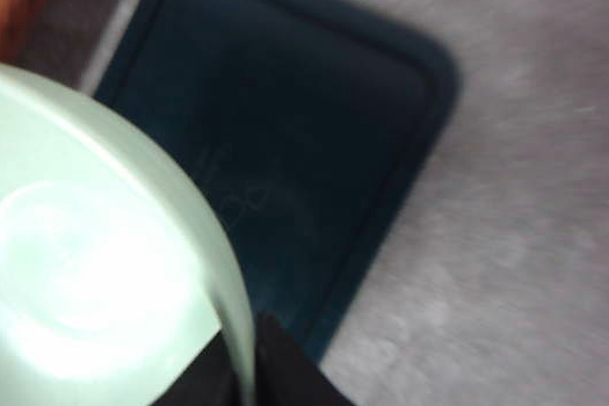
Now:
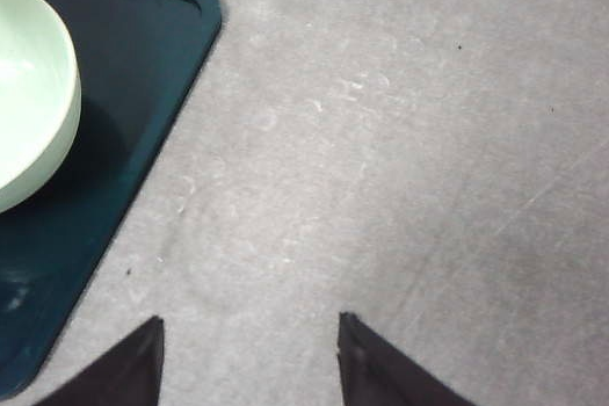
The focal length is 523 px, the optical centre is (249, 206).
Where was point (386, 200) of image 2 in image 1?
out of view
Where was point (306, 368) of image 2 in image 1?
out of view
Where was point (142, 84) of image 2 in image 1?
[346, 188]
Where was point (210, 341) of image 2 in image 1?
out of view
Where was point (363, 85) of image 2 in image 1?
out of view
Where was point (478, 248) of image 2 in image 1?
out of view
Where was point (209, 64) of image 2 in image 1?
[435, 162]
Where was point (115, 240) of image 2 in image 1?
hidden
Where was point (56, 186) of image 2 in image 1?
hidden
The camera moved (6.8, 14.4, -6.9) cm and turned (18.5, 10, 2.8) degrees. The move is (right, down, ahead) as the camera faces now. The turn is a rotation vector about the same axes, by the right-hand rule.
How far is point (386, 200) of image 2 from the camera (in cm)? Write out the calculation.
Same point in image 1: out of view, so can't triangulate
Estimated depth ≈ 28.8 cm
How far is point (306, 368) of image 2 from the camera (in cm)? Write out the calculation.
Same point in image 1: out of view, so can't triangulate
Estimated depth ≈ 26.0 cm
